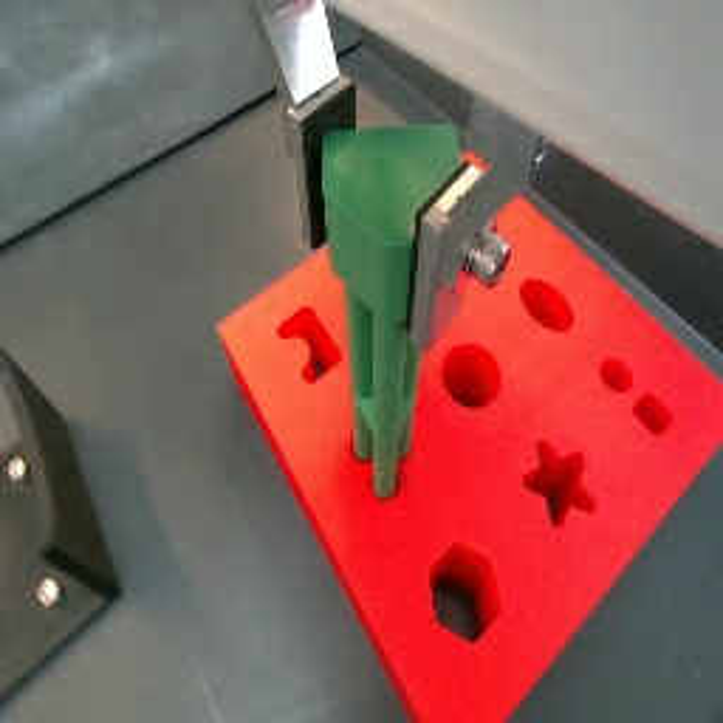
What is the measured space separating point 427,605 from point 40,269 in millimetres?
386

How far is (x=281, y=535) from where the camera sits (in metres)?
0.278

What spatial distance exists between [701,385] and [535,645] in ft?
0.528

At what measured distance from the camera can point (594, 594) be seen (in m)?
0.210

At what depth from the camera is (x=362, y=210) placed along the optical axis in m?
0.121

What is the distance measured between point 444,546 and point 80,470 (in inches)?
9.61

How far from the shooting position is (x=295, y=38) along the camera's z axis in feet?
0.398

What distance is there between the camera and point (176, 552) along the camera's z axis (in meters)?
0.276

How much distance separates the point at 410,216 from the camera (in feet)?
0.394

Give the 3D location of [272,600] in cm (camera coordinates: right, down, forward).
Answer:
(-4.8, 10.7, 26.2)

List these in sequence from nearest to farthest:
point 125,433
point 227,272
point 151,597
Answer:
point 151,597
point 125,433
point 227,272

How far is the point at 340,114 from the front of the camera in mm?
135

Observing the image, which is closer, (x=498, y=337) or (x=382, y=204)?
(x=382, y=204)

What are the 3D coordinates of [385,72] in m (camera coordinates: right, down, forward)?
(0.037, -0.249, 0.503)

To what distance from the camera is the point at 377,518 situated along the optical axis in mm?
230

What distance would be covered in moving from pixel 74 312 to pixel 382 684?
0.321 m

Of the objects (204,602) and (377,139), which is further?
(204,602)

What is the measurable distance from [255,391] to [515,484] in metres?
0.154

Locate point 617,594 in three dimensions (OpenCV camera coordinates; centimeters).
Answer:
(15.5, 10.3, 25.7)

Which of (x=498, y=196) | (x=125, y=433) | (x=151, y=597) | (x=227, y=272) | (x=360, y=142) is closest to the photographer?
(x=498, y=196)

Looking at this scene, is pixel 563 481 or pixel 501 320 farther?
pixel 501 320

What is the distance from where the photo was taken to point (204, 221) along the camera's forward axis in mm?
405

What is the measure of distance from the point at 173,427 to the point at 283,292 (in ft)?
0.357
